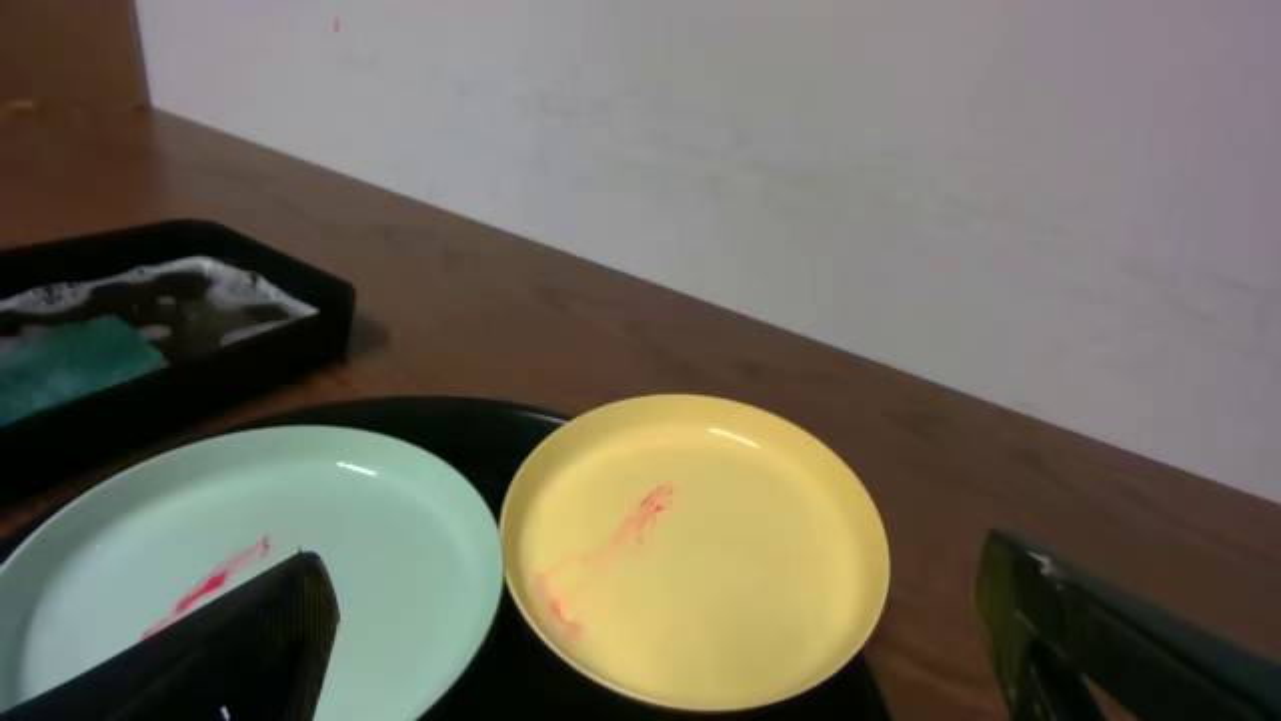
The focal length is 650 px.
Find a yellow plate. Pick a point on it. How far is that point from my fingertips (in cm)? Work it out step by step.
Where the fingertips would meet: pixel (633, 596), depth ≈ 9.5 cm
Yellow plate: pixel (695, 551), depth ≈ 31.6 cm
Forward = object depth - fingertip depth = 31.6 - 9.5 = 22.1 cm
Right of the fingertips ≈ 3.0 cm
Down from the fingertips ≈ 5.9 cm
Straight-line distance = √(forward² + right² + down²) = √(22.1² + 3.0² + 5.9²) = 23.1 cm
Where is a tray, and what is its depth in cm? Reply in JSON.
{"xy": [123, 417], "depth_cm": 32.0}
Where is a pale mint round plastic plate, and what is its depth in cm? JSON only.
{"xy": [335, 491], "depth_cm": 32.5}
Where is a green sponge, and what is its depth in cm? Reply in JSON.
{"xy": [83, 357], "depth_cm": 35.2}
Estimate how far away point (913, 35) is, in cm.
48.5
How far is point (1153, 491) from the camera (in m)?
0.487
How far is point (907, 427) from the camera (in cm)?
50.2
